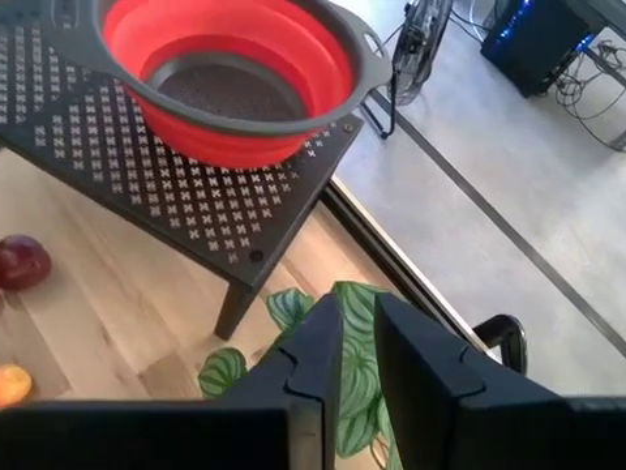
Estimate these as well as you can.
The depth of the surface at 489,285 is 65.6 inches.
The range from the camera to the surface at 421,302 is 18.8 inches.
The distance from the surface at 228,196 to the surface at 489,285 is 61.6 inches.
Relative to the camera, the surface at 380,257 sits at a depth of 19.5 inches.
